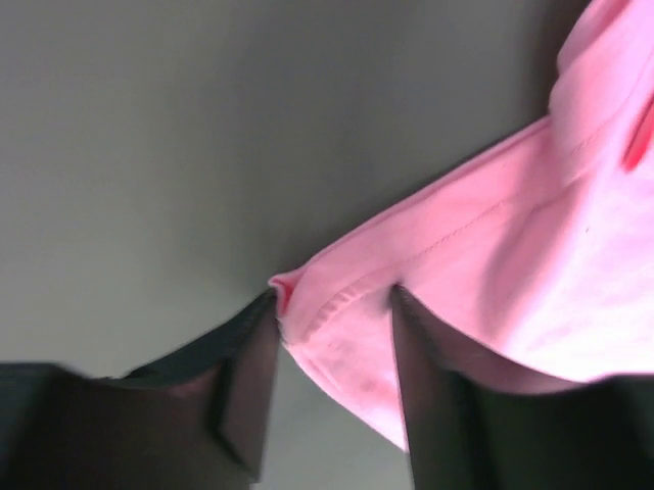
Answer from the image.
Operator: Compare the depth of the spot at column 294, row 307 and the spot at column 255, row 105. Which is farther?
Robot: the spot at column 294, row 307
Operator: Tell me how far into the scene the spot at column 396, row 31 sits, measured from the camera. Round it.
Robot: 11 cm
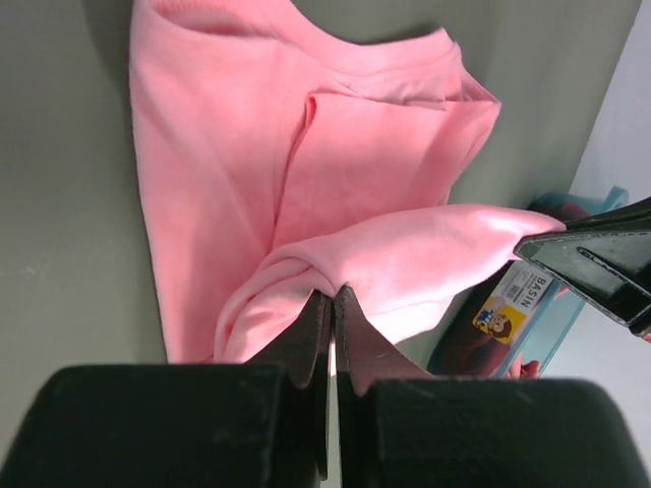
Operator: Compare the depth of the spot at column 432, row 79 and the spot at column 526, row 56. Which is farther?
Robot: the spot at column 526, row 56
Operator: Tell me how far into the scene the spot at column 321, row 146 sits, measured from the camera. Round it.
Robot: 22 cm
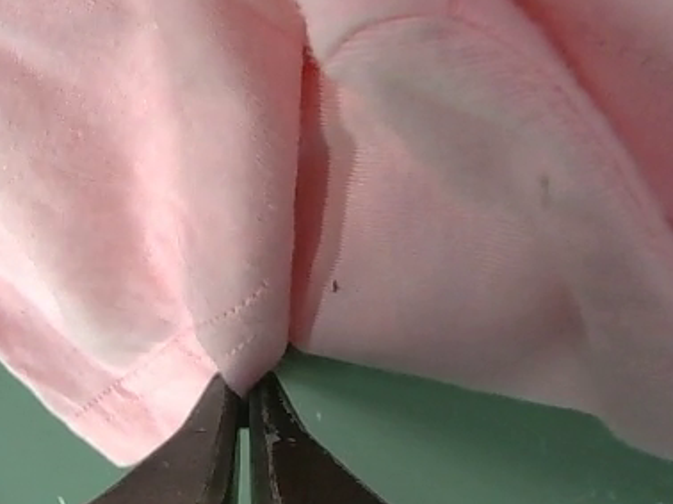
Operator: Compare the depth of the spot at column 554, row 422 and the spot at column 73, row 406. Which is farther?
Robot: the spot at column 73, row 406
Operator: Tell me how far into the scene the spot at column 647, row 235 sits, measured from the camera. Round it.
Robot: 8 cm
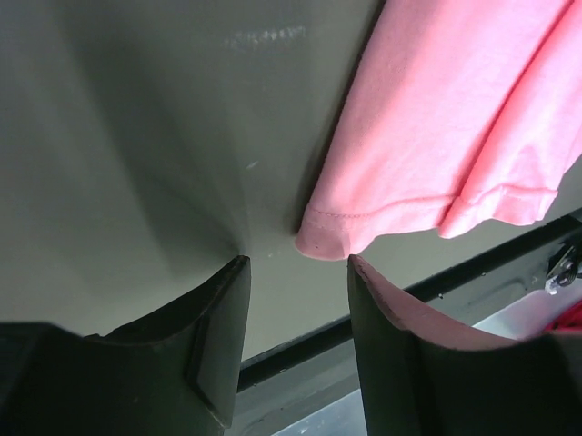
Operator: Compare the depth of the spot at column 533, row 303 and the spot at column 483, row 378. Which is farther?
Robot: the spot at column 533, row 303
Operator: Tell me how far into the scene the spot at column 339, row 394 sits, measured from the camera. Round it.
Robot: 35 cm
